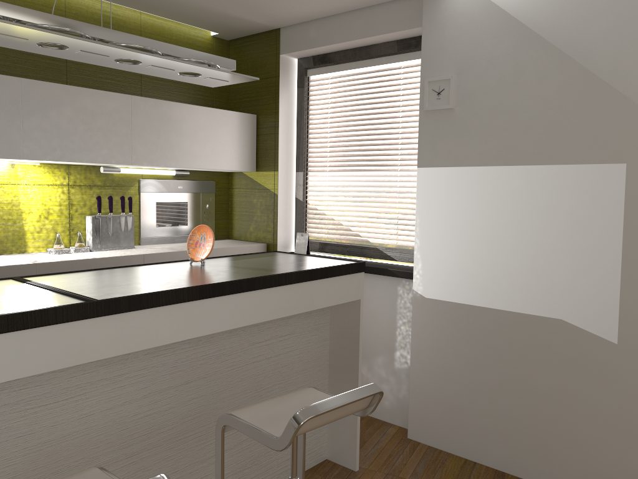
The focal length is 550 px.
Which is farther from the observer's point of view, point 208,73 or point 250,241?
point 250,241

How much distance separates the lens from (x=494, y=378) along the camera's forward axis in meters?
3.00

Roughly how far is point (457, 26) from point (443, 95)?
1.22 ft

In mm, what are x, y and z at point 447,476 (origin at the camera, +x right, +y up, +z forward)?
(683, -1259, 2933)

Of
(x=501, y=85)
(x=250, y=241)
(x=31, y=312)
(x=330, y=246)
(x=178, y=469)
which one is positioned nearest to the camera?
(x=31, y=312)

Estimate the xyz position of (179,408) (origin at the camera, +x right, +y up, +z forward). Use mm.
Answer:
(-581, -706, 2304)

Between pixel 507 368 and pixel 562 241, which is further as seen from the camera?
pixel 507 368

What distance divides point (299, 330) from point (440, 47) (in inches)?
68.7

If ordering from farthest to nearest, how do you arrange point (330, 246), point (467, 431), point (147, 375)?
point (330, 246), point (467, 431), point (147, 375)

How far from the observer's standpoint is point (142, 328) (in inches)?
75.1

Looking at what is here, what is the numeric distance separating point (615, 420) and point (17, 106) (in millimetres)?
3394

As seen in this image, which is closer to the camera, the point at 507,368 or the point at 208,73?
the point at 208,73

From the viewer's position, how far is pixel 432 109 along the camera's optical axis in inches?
123

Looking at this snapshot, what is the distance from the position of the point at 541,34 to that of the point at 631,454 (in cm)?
206

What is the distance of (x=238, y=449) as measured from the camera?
2.58 metres

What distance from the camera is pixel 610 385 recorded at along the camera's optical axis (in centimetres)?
262

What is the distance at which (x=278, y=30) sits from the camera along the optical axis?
405 cm

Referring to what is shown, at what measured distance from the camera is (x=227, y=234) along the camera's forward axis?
452 centimetres

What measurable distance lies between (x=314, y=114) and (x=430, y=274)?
159 centimetres

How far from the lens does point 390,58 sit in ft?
12.0

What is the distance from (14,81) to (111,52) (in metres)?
1.24

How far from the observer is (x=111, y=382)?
206 centimetres

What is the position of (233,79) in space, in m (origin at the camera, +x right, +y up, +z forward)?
(-0.38, 0.71, 2.47)
